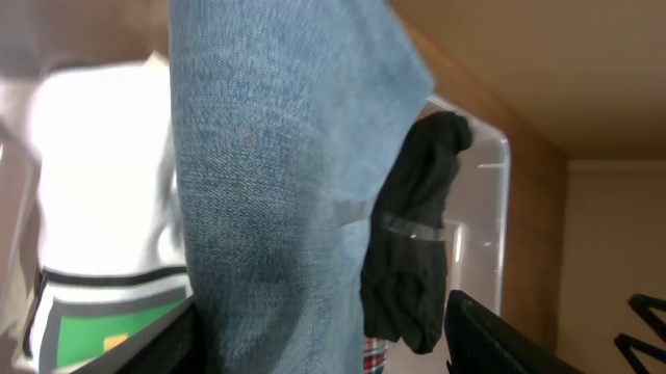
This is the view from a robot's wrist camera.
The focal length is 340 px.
| fingertips to the plaid shirt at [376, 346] along approach axis | 0.13 m. |
| wrist-cam TCP alignment to the plaid shirt | 0.04 m right, 0.18 m down. |
